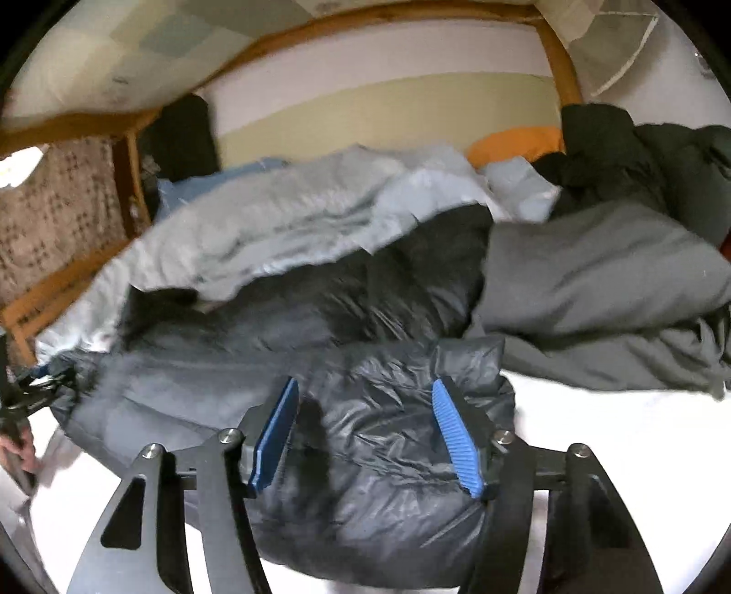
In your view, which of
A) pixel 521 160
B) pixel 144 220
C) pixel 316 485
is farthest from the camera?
pixel 144 220

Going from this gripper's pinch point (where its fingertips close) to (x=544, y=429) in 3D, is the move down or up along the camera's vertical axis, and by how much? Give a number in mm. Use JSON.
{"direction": "down", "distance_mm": 42}

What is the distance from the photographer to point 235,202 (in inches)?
26.81

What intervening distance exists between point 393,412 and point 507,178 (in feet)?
2.25

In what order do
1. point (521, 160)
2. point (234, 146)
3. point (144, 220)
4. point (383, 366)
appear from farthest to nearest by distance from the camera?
point (144, 220)
point (234, 146)
point (521, 160)
point (383, 366)

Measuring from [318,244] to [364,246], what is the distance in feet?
0.60

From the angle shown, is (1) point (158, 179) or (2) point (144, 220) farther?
(2) point (144, 220)

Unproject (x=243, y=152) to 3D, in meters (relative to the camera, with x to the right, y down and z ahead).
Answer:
(-0.497, -0.635, 0.942)

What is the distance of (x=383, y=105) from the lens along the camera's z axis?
0.81 m

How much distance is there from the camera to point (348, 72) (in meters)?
0.76

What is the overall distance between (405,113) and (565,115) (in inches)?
24.05

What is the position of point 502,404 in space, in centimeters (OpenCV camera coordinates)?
(7.0, 4.9, 12.6)

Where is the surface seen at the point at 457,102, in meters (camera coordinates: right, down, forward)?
(0.327, -0.733, 0.765)

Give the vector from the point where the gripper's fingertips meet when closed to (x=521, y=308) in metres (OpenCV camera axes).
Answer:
(0.110, -0.037, 0.050)

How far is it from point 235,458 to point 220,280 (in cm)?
63.8

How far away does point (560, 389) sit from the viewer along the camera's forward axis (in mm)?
166

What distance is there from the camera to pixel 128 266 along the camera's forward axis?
640mm

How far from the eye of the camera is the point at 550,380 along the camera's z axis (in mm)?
177

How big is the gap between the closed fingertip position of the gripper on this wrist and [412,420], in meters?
0.03

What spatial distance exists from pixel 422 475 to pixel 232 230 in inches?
26.67

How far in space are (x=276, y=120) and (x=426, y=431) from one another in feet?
3.77

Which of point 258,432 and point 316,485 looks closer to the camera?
point 258,432

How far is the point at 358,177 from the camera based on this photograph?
659 mm

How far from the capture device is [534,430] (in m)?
0.15

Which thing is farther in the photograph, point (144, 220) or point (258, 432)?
point (144, 220)

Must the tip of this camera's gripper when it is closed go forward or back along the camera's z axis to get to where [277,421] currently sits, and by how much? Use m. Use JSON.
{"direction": "back", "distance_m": 0.046}

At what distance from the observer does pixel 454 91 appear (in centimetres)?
74.6
